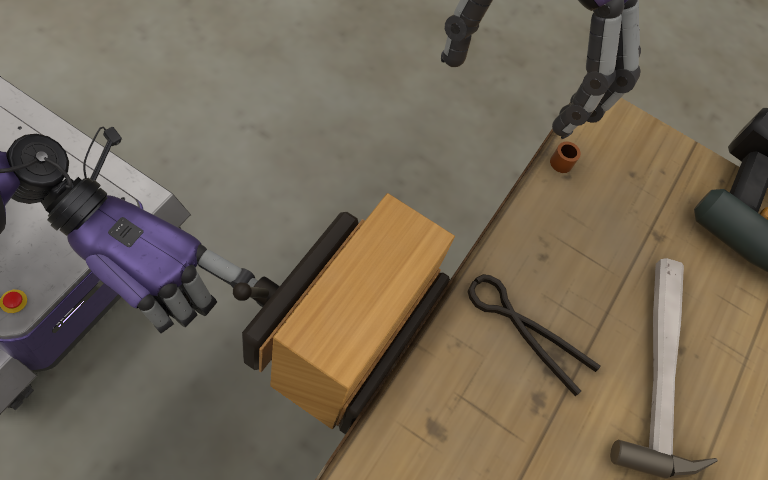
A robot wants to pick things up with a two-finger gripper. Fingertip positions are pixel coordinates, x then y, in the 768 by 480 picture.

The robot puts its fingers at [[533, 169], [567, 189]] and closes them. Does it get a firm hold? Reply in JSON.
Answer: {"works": false, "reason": "misses"}

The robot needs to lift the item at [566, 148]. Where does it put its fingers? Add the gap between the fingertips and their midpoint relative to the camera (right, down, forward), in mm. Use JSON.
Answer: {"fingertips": [[546, 150], [579, 171]], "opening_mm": 54, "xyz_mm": [254, -113, 1044]}

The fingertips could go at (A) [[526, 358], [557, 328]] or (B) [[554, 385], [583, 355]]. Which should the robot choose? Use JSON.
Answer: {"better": "A", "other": "off_balance"}

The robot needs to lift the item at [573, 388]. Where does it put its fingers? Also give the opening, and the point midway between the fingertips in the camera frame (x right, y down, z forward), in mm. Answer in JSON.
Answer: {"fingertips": [[516, 345], [539, 319]], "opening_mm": 49, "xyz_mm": [180, 115, 916]}

